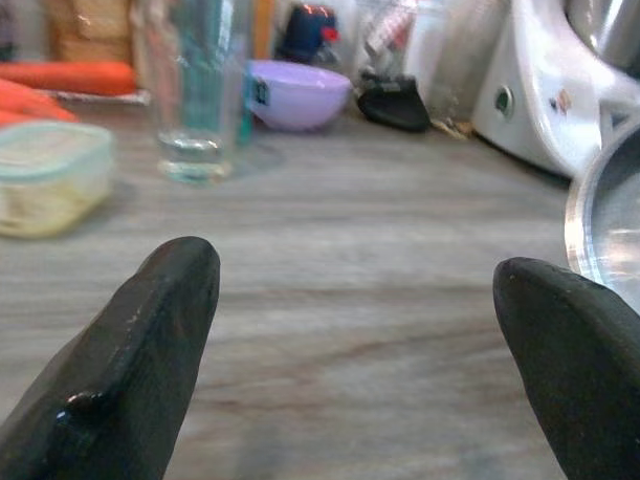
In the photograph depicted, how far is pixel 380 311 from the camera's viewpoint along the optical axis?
0.764 feet

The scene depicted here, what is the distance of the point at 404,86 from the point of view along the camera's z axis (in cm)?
59.2

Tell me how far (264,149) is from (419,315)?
0.27 meters

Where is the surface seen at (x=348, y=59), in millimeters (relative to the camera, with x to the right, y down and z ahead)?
(42, -264, 621)

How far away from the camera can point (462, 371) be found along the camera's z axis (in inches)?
7.89

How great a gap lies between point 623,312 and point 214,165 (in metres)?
0.33

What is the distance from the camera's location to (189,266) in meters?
0.08

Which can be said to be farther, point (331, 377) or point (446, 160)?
point (446, 160)

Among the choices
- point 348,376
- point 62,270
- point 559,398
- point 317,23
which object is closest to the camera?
point 559,398

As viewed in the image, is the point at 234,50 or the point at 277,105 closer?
the point at 234,50

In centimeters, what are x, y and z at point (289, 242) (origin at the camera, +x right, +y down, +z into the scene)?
(-2.0, 0.2, 28.6)

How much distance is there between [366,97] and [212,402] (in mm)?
520

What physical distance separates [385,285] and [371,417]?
0.10 m

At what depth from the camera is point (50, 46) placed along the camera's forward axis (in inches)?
20.05

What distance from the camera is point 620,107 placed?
454mm

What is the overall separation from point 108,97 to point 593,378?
0.57 meters

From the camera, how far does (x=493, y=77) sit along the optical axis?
545 mm

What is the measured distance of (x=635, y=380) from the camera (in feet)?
0.20

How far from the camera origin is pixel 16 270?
22.8 centimetres

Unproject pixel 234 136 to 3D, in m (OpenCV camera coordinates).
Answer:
(-0.073, -0.088, 0.364)

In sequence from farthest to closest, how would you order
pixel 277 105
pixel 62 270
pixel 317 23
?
pixel 317 23 > pixel 277 105 > pixel 62 270

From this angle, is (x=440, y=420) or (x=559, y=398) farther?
(x=440, y=420)

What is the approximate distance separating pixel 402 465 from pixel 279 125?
408mm
